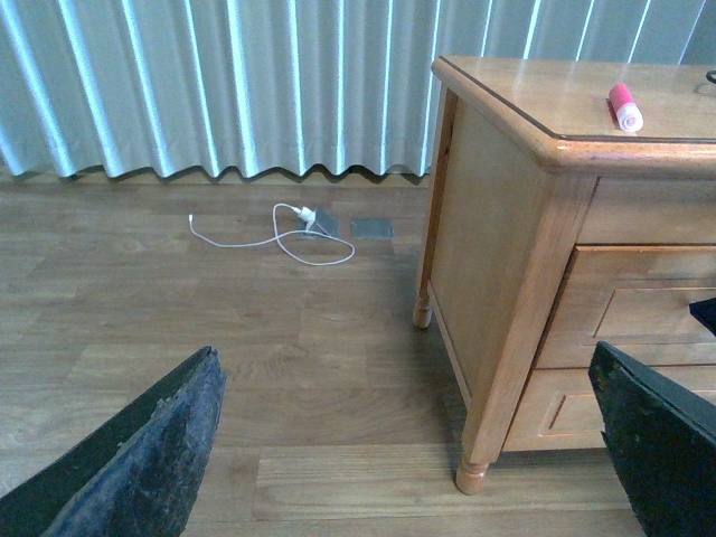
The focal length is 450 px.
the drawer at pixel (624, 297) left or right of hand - right
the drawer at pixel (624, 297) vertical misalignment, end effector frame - down by 16 cm
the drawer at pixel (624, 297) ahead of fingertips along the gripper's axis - 28 cm
